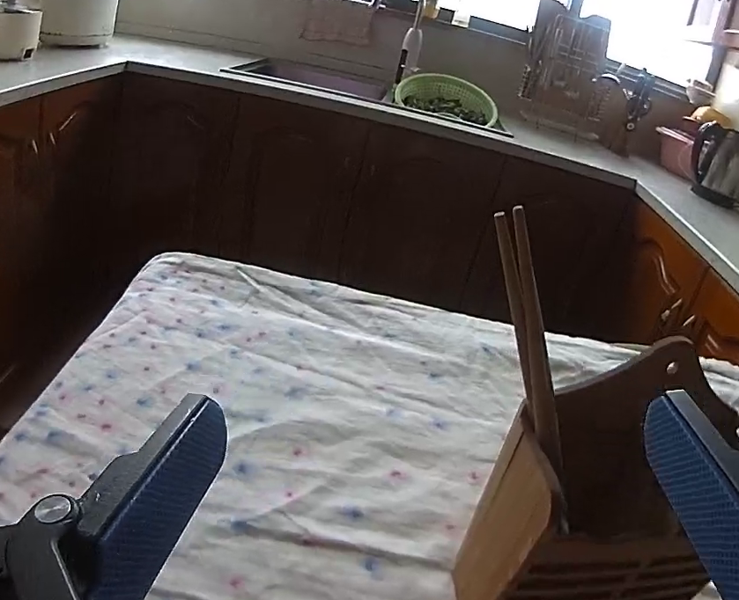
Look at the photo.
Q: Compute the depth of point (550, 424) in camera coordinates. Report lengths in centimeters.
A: 23.8 cm, roughly.
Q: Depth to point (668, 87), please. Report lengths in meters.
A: Its depth is about 1.755 m.
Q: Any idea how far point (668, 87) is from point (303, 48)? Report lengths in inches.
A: About 54.8 in, straight-line.
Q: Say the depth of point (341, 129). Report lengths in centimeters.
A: Depth: 131.1 cm.
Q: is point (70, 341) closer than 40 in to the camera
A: no
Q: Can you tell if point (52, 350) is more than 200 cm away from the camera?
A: no
